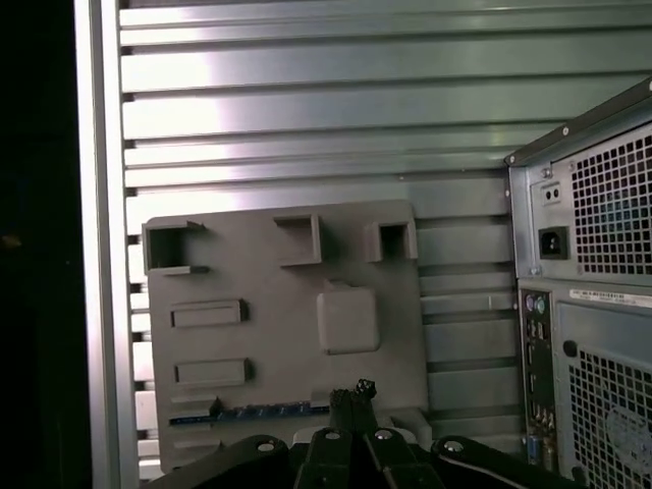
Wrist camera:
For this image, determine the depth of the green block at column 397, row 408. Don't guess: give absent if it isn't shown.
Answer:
absent
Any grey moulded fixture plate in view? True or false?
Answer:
true
